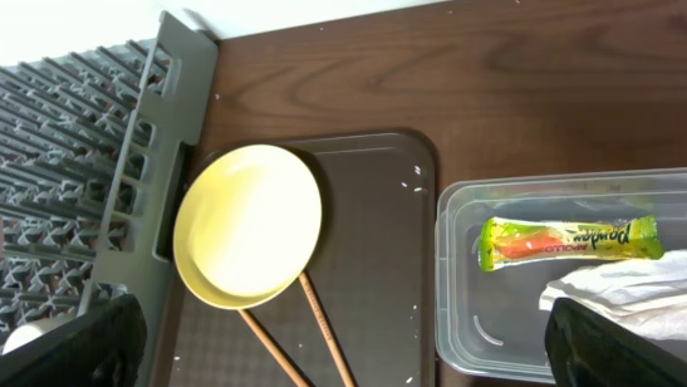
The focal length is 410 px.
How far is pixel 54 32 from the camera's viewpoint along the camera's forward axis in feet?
1.956

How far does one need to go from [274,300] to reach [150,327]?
153 mm

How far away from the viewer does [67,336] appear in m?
0.073

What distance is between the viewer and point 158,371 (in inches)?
17.79

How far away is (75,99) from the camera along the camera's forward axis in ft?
1.953

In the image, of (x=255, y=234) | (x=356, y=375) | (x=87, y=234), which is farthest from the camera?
(x=87, y=234)

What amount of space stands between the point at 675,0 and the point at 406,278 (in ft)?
1.232

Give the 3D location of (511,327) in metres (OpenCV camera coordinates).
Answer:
(0.144, 0.114, 0.350)

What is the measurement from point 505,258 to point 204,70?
449 millimetres

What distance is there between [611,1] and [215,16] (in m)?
0.467

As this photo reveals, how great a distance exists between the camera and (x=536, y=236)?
1.135 feet

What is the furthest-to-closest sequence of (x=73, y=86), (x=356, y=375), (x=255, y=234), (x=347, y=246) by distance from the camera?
(x=73, y=86) → (x=255, y=234) → (x=347, y=246) → (x=356, y=375)

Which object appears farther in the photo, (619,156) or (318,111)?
(318,111)

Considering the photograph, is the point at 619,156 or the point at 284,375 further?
the point at 284,375

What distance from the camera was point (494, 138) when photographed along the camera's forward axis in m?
0.409

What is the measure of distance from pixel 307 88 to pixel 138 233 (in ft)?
0.853

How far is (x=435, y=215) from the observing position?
403 mm

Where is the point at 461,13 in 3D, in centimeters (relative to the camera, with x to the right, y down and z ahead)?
(13.7, -20.9, 46.7)

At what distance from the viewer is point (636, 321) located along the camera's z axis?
12.19 inches

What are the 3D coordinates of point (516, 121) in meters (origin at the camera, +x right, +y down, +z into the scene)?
(0.174, -0.072, 0.406)

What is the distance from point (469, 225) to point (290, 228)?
18.8 centimetres

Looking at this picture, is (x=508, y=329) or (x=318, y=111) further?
(x=318, y=111)

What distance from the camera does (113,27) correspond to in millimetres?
575
